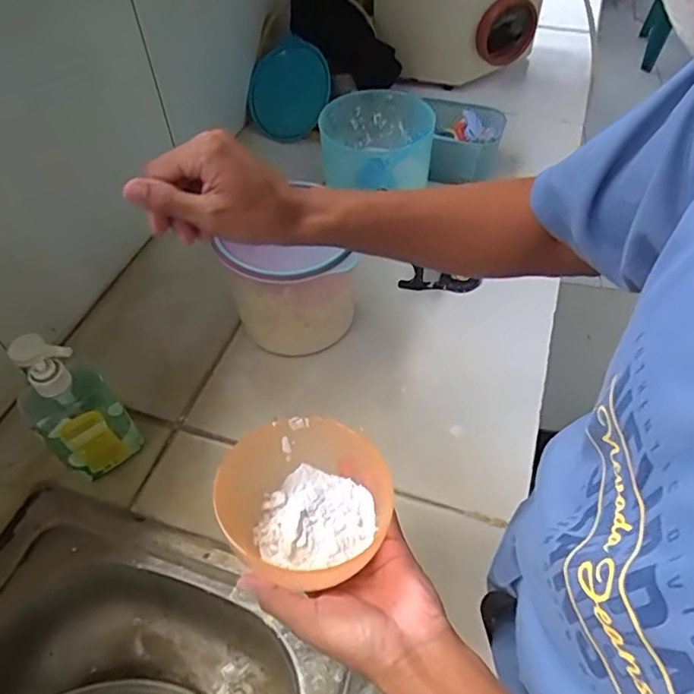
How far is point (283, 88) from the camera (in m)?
0.991
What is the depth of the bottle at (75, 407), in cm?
54.8
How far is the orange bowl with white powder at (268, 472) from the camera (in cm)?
40.6
